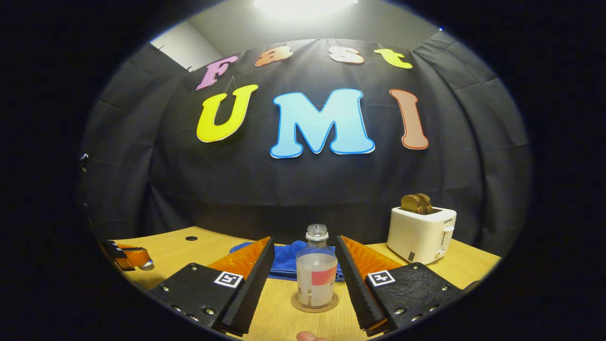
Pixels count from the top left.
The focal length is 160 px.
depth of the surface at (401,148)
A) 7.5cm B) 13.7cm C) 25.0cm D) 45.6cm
D
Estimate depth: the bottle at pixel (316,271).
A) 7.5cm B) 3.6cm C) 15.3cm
C
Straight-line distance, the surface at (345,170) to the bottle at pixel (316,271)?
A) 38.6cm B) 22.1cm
A
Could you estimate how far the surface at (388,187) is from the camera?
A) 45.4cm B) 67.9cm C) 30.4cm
A
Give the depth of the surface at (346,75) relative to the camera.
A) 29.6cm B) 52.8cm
B
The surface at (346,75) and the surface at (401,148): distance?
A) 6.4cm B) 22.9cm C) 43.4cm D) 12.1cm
C
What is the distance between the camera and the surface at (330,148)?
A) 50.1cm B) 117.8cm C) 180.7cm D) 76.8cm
A
